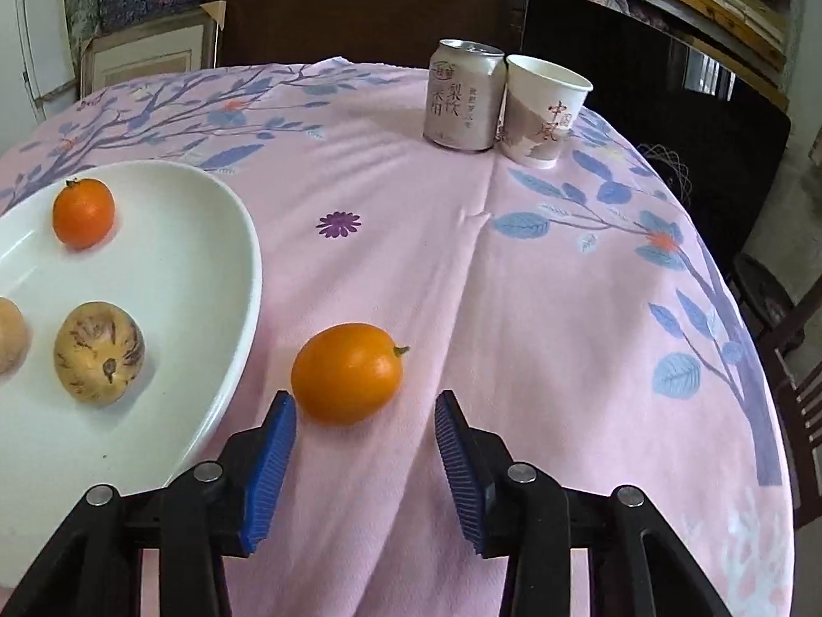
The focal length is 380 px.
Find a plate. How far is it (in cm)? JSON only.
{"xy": [149, 267], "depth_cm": 18.3}
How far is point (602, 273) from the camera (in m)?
0.189
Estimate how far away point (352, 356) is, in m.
0.124
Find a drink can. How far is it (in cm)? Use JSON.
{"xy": [465, 97], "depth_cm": 25.8}
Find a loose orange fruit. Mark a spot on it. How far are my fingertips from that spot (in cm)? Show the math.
Where the fingertips would meet: at (370, 409), depth ≈ 12.9 cm
Loose orange fruit: at (346, 372), depth ≈ 12.3 cm
Ahead = object depth − fingertip depth = 12.3 − 12.9 = -0.6 cm
Right of the fingertips ≈ -0.8 cm
Down from the fingertips ≈ -1.4 cm
Straight-line distance = √(ahead² + right² + down²) = √((-0.6)² + (-0.8)² + (-1.4)²) = 1.7 cm
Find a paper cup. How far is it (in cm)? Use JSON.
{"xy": [544, 113], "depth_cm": 24.0}
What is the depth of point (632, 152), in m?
0.317
